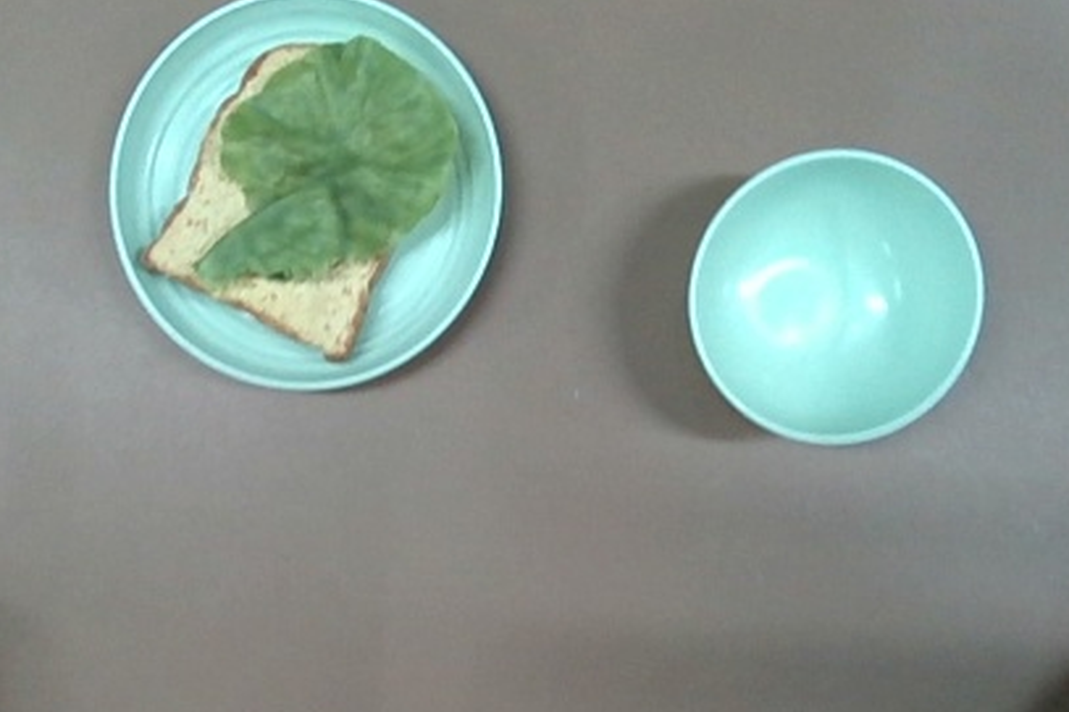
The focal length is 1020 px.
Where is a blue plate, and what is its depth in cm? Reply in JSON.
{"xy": [437, 266], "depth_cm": 52.4}
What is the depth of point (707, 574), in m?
0.537
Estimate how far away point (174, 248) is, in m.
0.517
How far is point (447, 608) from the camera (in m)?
0.548
